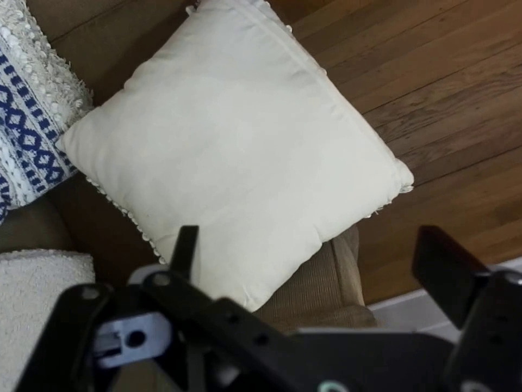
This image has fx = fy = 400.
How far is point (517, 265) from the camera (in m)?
1.32
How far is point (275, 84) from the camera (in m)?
0.62
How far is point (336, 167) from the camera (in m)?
0.64
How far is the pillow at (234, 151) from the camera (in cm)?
66.1
